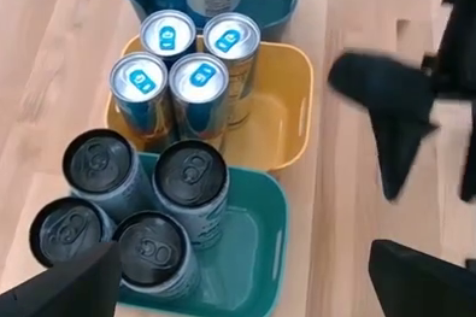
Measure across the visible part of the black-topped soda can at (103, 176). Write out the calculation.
Real size ≈ 5.2 cm
Edges: (72, 190), (138, 161)
Size in the image = √((138 − 72)² + (190 − 161)²) = 72 px
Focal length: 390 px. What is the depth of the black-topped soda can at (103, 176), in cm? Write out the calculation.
Depth = focal length × real size ÷ size in the image = 390 × 5.2 ÷ 72 = 28.2 cm
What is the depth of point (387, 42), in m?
0.510
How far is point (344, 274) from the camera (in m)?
0.415
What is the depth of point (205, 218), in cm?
30.3
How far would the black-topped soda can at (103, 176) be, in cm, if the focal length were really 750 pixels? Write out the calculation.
Depth = focal length × real size ÷ size in the image = 750 × 5.2 ÷ 72 = 54.2 cm
